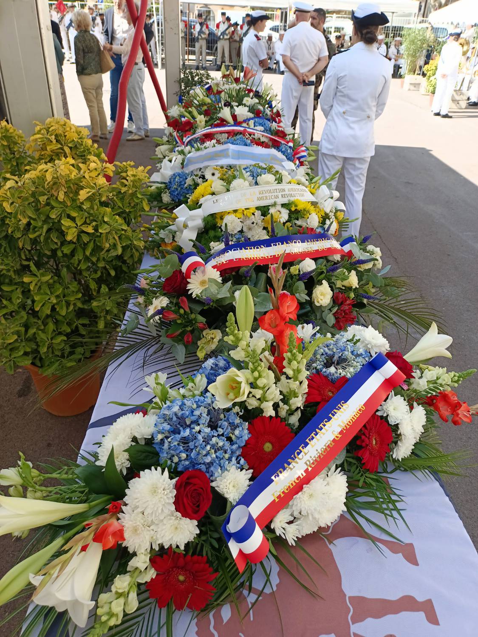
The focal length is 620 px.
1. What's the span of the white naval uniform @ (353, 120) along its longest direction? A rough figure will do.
Around 1.4 metres long.
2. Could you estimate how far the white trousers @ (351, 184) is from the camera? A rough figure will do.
Depth: 4.9 metres.
